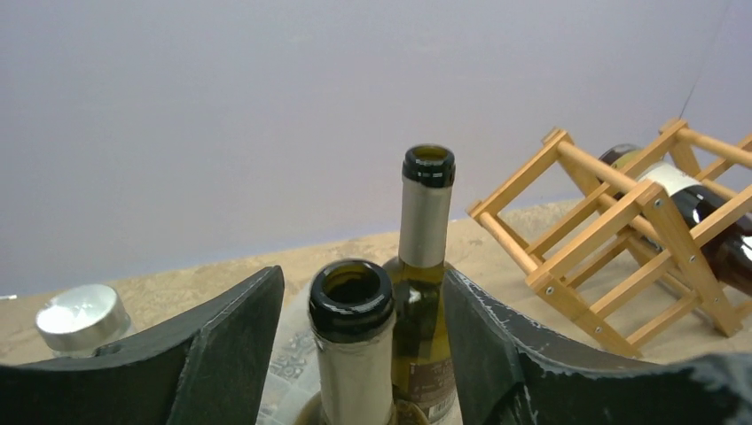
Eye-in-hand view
Prompt: Which is the closer one to the gripper tips, the wine bottle at (421, 356) or the wine rack at (690, 282)? Answer in JSON.
Response: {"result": "wine bottle"}

